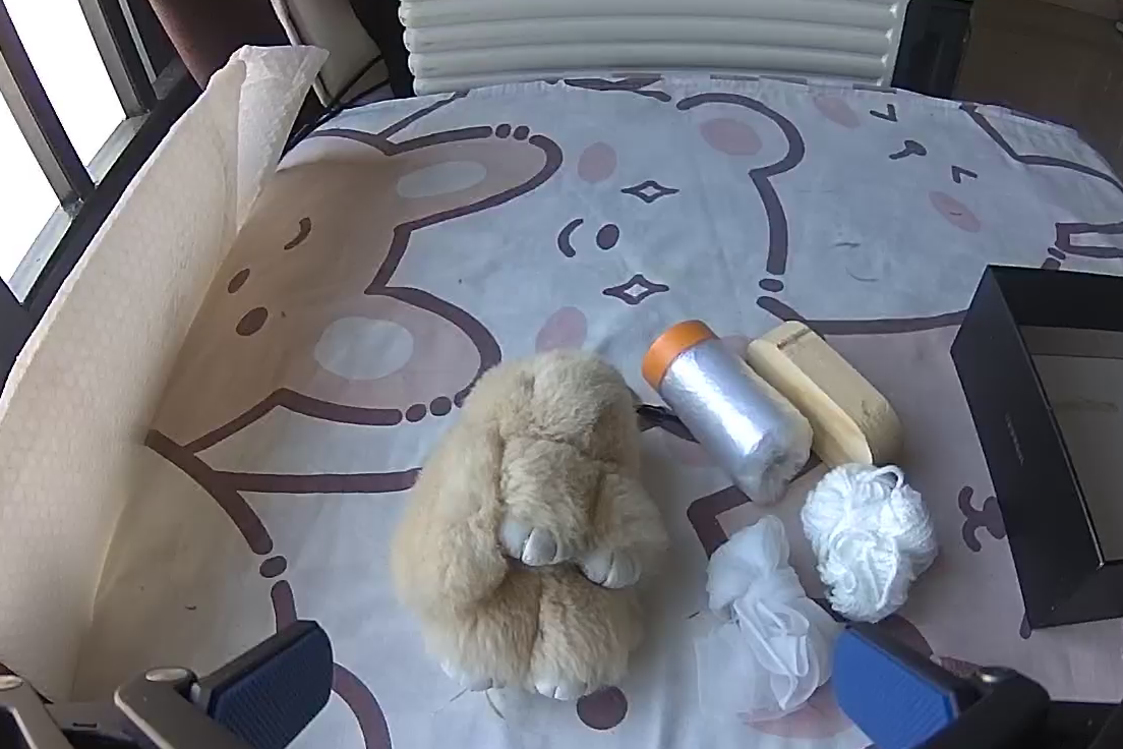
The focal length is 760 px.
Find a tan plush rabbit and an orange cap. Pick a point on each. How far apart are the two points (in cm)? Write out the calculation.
Tan plush rabbit: pixel (539, 514), depth ≈ 28.6 cm
Orange cap: pixel (677, 347), depth ≈ 37.6 cm
Offset across the image ≈ 9.9 cm
Depth offset = 37.6 − 28.6 = 9.0 cm
Total distance = √(offset across the image² + depth offset²) = √(9.9² + 9.0²) = 13.4 cm
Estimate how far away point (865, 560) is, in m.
0.307
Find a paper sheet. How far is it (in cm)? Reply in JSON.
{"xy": [107, 402], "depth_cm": 34.0}
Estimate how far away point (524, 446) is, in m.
0.304
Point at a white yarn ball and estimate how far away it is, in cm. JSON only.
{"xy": [870, 539], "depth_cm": 30.9}
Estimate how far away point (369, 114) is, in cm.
59.6
